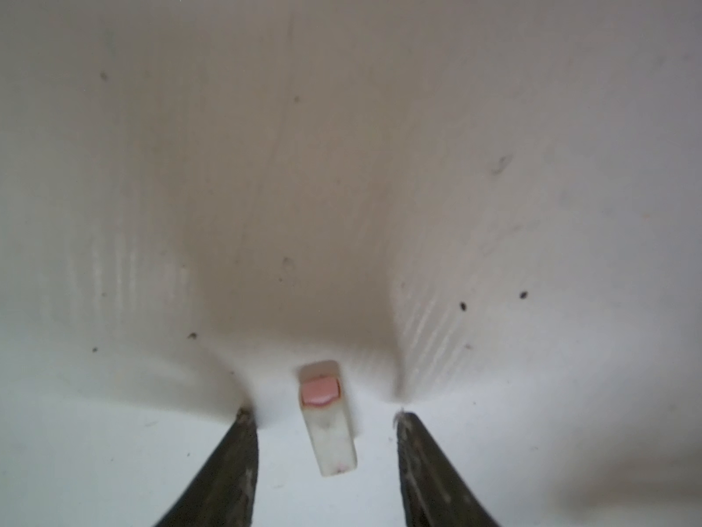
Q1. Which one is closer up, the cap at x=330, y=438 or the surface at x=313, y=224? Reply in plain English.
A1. The surface at x=313, y=224, I think.

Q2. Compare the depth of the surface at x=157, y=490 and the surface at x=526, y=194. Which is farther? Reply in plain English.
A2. Farther: the surface at x=157, y=490

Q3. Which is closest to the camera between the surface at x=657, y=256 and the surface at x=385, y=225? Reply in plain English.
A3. The surface at x=385, y=225 is the nearer one.

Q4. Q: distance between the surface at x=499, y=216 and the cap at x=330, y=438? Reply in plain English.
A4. Close to 8.3 centimetres.

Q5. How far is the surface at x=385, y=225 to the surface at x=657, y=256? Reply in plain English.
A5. 8.3 centimetres

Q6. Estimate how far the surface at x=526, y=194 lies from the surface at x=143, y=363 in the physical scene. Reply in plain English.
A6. The distance is about 10.7 centimetres.

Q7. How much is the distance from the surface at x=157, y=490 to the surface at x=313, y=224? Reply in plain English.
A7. Around 11.5 centimetres.

